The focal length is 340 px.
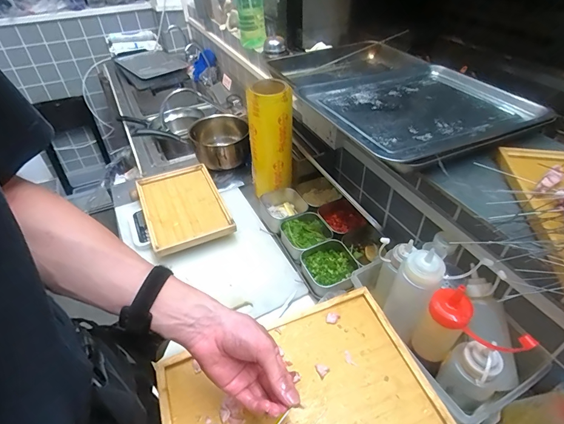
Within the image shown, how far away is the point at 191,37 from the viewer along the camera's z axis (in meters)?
1.85

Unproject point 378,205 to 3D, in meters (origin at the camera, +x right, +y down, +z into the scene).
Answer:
(0.235, -0.015, 0.826)

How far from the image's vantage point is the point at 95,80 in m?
1.91

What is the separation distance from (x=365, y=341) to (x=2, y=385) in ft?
1.50

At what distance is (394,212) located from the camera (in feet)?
2.56

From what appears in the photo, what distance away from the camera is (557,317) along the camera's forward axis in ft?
1.62

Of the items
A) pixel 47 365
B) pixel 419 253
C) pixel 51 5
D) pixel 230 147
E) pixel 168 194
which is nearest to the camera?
pixel 47 365

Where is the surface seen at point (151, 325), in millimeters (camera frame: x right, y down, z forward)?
(-148, 129, 386)

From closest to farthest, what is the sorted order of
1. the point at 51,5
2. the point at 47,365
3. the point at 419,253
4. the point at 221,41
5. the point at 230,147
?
1. the point at 47,365
2. the point at 419,253
3. the point at 230,147
4. the point at 221,41
5. the point at 51,5

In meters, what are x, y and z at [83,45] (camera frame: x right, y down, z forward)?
(-1.070, -0.894, 1.834)

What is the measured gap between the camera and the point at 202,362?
393 millimetres

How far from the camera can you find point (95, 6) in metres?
1.81

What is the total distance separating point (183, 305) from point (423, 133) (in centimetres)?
49.3

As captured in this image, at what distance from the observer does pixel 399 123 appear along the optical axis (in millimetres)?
658

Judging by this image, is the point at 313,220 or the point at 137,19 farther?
the point at 137,19

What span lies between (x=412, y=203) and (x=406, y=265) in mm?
221

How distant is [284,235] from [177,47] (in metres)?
1.54

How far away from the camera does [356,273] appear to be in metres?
0.65

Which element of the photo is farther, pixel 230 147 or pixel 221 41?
pixel 221 41

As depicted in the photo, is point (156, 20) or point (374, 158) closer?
point (374, 158)

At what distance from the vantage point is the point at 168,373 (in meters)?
0.50

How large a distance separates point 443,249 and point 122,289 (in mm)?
512

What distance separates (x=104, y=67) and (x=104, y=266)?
187.9cm
